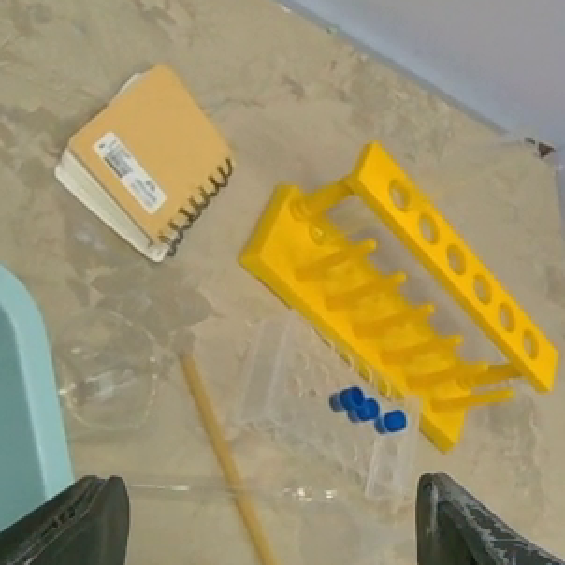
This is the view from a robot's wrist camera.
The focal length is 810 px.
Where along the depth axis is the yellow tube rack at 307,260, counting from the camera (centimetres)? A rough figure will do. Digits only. 56
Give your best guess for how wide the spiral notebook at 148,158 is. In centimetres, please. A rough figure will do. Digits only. 8
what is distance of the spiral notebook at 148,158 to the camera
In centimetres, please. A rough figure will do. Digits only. 48
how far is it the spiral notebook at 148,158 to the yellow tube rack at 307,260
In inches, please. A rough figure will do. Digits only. 5
